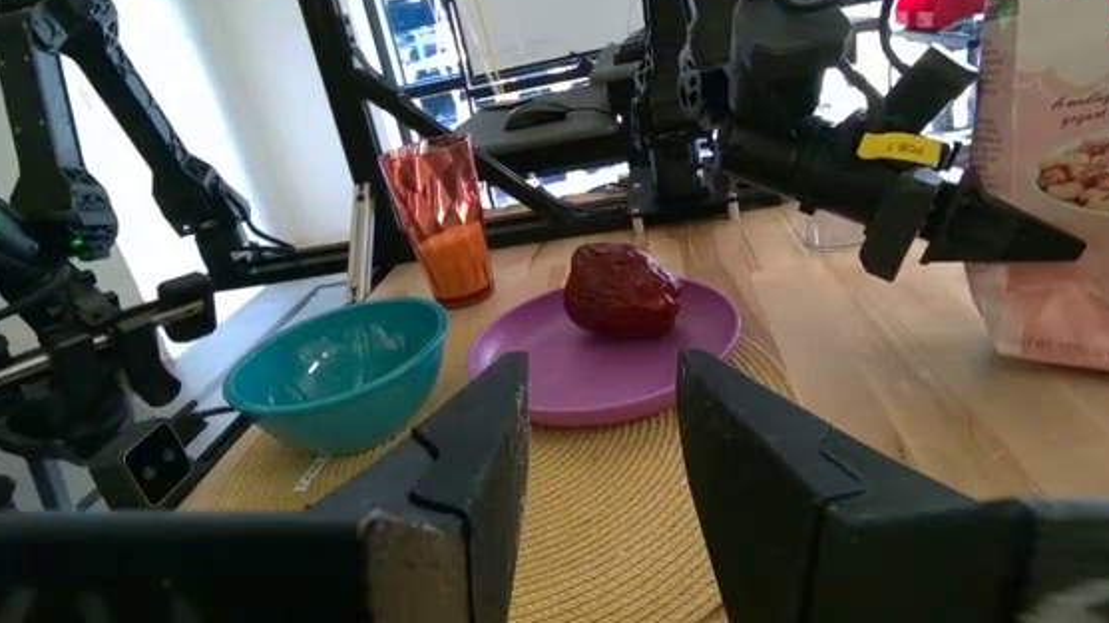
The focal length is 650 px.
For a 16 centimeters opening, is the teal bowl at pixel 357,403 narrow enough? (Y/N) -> Y
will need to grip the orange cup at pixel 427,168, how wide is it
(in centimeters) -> That'd be about 7.3 centimeters.
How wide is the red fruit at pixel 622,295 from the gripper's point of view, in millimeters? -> Maybe 83 millimeters.
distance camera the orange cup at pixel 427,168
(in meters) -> Roughly 0.591 meters from the viewpoint.
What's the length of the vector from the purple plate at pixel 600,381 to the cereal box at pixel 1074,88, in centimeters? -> approx 30.4 centimeters
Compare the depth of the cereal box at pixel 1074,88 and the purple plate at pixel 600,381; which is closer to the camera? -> the cereal box
